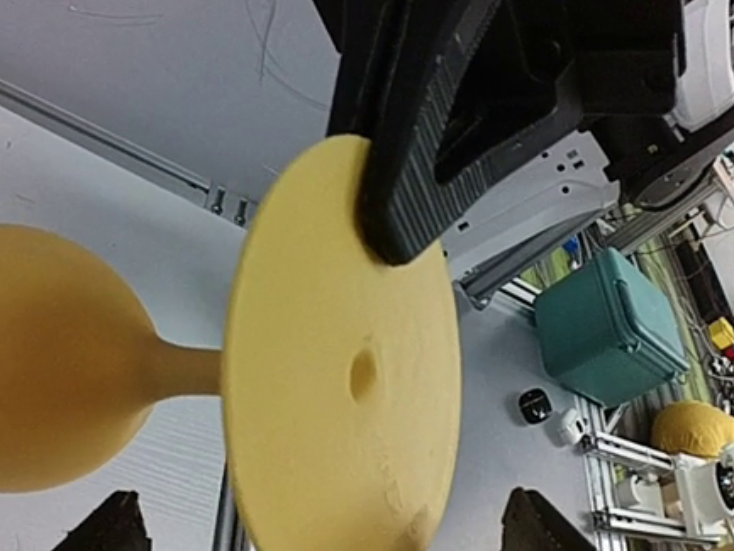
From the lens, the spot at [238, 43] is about five hundred thirteen millimetres away.
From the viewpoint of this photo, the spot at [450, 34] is ninety-two millimetres away.
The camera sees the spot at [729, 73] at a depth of three hundred five millimetres.
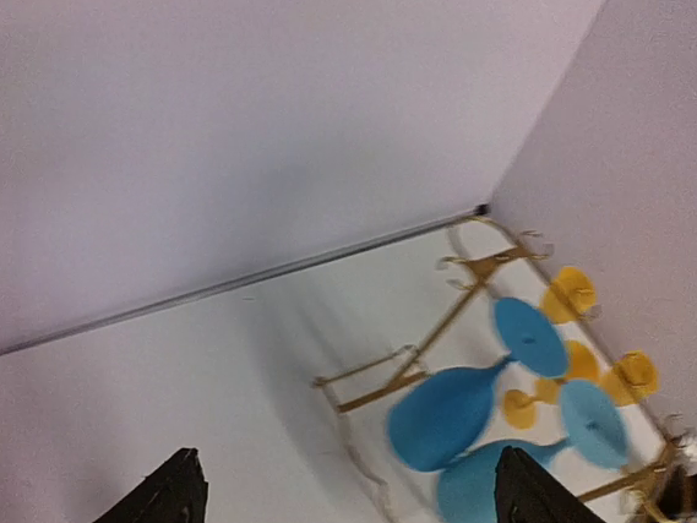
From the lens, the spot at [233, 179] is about four hundred ninety-five millimetres away.
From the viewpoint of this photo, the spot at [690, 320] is six hundred forty-three millimetres away.
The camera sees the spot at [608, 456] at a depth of two hundred seventeen millimetres.
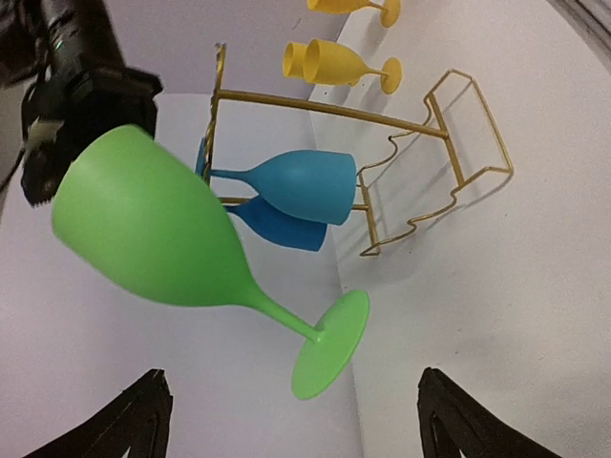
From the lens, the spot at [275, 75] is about nine hundred forty-eight millimetres away.
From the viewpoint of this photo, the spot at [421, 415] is eighty-eight millimetres away.
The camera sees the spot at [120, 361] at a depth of five hundred ninety-six millimetres.
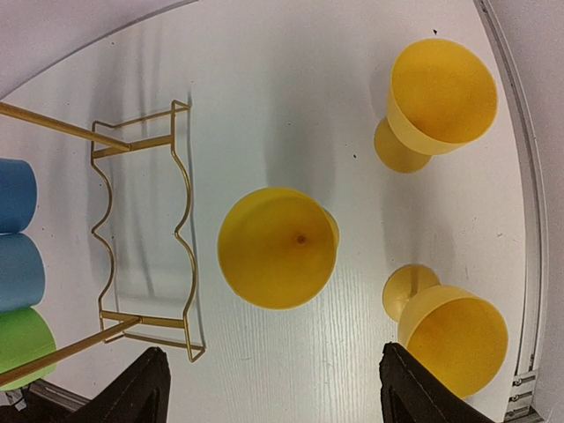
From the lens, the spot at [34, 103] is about four hundred ninety-six millimetres away.
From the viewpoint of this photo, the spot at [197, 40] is four hundred four millimetres away.
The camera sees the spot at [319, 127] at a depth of three hundred sixty-two millimetres.
